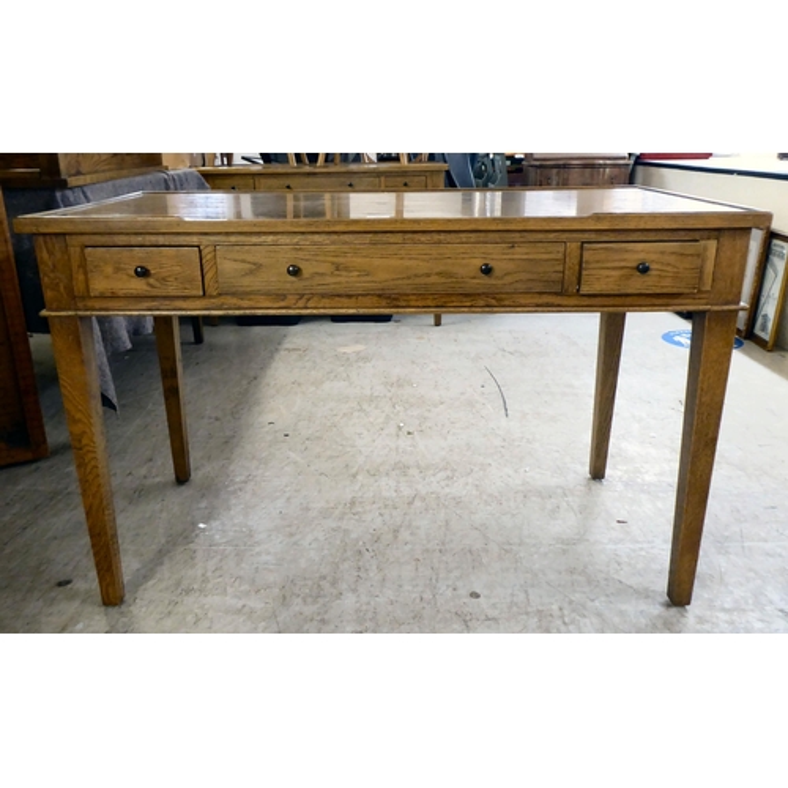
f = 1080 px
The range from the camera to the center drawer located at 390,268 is 2.10 meters.
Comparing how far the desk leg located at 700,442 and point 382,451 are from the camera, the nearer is the desk leg located at 700,442.
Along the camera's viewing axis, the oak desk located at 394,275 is 2.10 meters out.
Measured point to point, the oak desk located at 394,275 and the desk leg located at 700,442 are 0.71 meters apart.
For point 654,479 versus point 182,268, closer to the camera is point 182,268.
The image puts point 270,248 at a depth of 2.08 meters.
